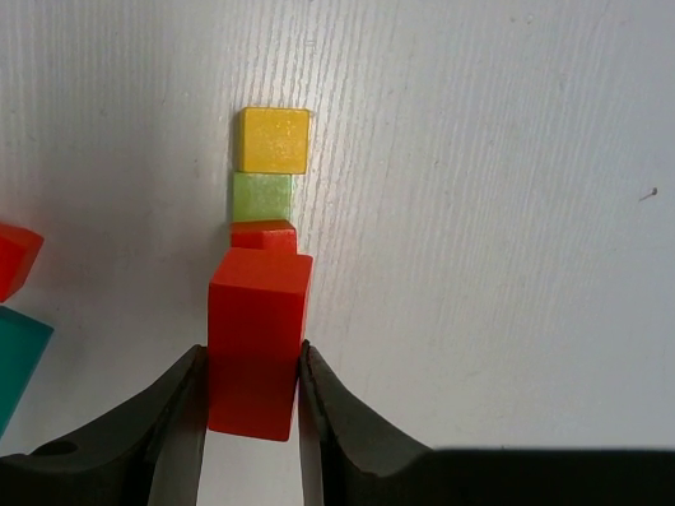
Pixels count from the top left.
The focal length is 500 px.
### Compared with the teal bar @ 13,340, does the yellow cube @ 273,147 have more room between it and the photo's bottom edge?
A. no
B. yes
B. yes

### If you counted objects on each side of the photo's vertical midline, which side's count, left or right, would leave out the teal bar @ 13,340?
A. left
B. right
B. right

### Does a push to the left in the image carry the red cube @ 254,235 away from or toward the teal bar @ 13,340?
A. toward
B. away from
A. toward

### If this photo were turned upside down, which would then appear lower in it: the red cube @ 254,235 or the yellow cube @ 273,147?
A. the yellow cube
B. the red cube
A. the yellow cube

